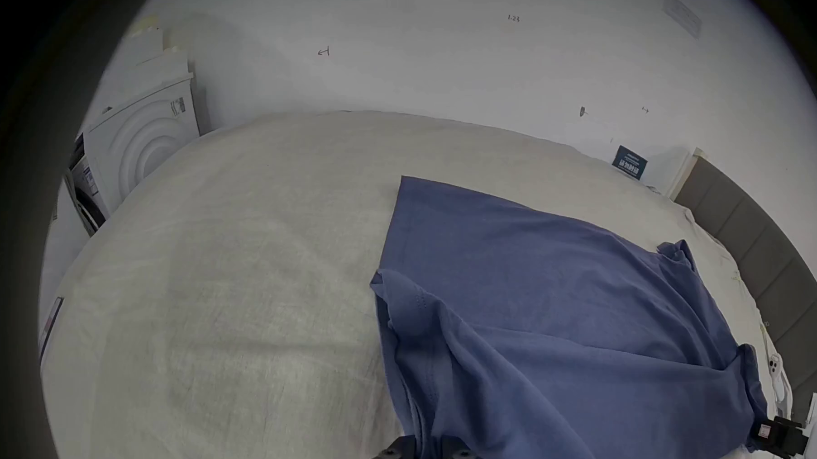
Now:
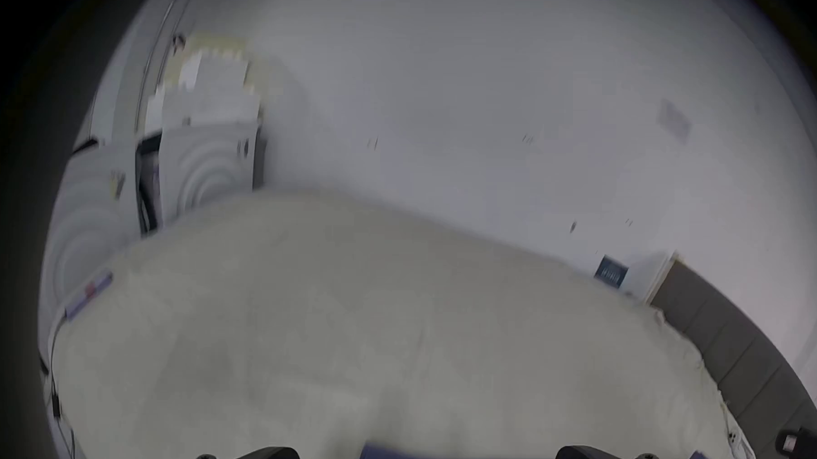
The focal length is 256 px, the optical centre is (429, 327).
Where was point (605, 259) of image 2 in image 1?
[622, 148]
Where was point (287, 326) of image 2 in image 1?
[213, 279]
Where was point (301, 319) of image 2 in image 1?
[232, 262]
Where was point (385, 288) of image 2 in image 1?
[351, 189]
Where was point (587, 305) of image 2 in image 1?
[616, 195]
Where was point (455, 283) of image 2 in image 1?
[451, 170]
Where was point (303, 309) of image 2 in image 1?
[236, 248]
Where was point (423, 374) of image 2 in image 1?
hidden
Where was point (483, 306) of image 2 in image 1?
[496, 194]
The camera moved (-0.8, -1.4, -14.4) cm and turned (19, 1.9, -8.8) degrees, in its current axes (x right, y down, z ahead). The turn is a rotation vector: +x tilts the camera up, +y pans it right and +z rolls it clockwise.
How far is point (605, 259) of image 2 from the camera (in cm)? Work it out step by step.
In image 1: (622, 148)
Lens distortion: too large to triangulate
Depth by eye ≈ 106.2 cm
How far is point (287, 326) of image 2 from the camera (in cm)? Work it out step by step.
In image 1: (213, 279)
Lens distortion: too large to triangulate
Depth by eye ≈ 34.2 cm
